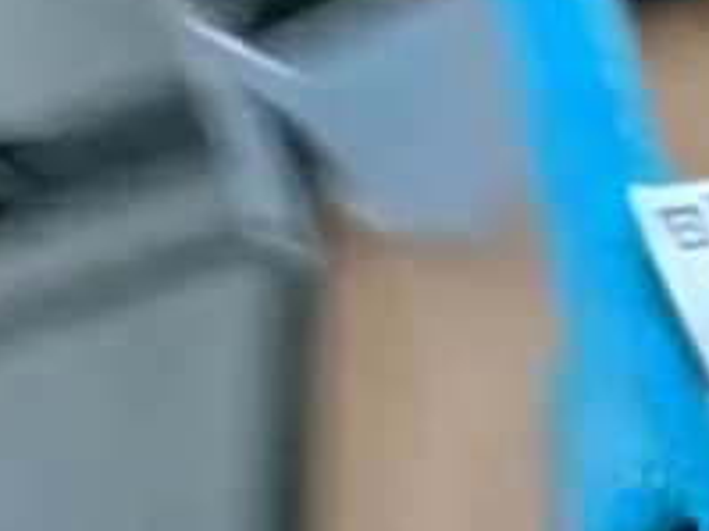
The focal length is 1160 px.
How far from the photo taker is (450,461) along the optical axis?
52.7 centimetres

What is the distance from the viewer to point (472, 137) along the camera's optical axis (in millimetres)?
582

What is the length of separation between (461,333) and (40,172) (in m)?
0.358

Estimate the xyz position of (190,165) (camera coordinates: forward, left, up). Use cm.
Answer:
(75.4, 9.3, 5.8)

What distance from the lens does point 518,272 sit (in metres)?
0.584

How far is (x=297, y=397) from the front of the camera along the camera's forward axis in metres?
0.600

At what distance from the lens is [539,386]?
0.530 meters

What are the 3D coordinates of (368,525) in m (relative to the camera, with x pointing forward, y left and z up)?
(0.525, -0.007, -0.117)

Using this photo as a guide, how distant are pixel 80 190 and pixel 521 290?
339mm

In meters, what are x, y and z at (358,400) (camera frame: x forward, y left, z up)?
(0.580, -0.003, -0.067)

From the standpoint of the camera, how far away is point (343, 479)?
551 mm

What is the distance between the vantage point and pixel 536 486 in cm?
49.5

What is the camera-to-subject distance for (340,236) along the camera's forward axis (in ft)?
2.185

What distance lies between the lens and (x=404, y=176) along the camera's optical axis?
0.608 meters
